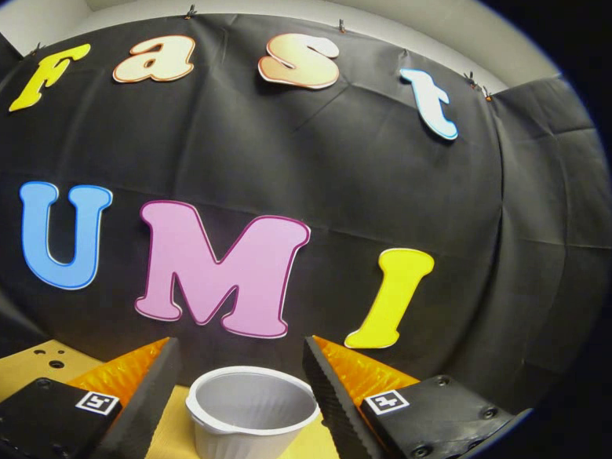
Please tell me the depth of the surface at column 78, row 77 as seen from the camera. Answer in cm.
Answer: approximately 35 cm
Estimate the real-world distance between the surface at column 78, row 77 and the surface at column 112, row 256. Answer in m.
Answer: approximately 0.61 m
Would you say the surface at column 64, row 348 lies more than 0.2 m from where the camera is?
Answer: yes
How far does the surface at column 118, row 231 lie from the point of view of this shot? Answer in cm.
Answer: approximately 45 cm
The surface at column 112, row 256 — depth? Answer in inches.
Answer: approximately 18 in
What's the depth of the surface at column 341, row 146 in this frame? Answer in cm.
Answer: approximately 51 cm
